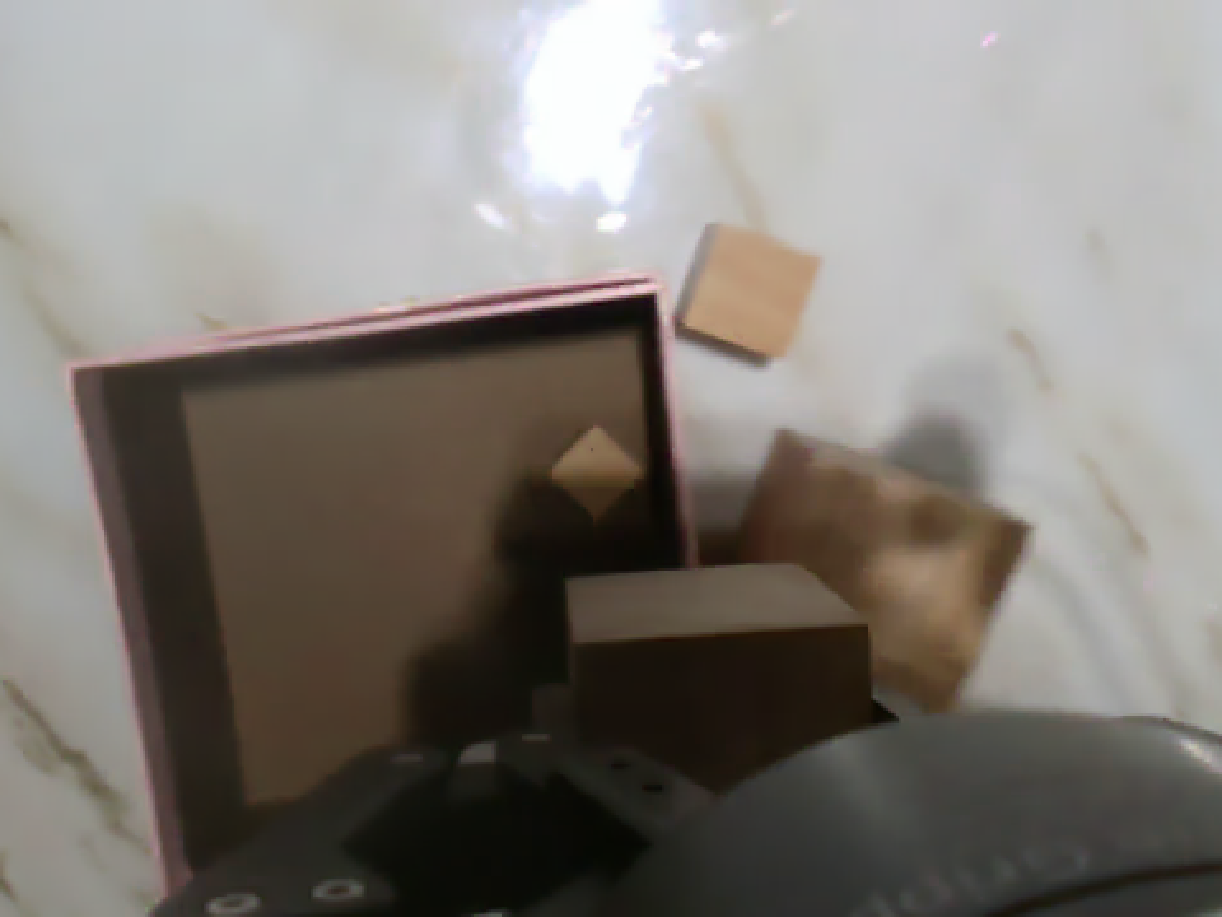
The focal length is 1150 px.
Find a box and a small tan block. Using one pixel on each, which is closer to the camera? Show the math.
Box: at (350, 538), depth: about 35.5 cm
Small tan block: at (752, 278), depth: about 31.3 cm
Compare the depths: 31.3 < 35.5
Closer to the camera: small tan block
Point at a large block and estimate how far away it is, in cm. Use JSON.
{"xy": [899, 538], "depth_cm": 29.7}
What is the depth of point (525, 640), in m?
0.359
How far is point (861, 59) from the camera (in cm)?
32.8
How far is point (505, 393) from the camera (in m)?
0.345
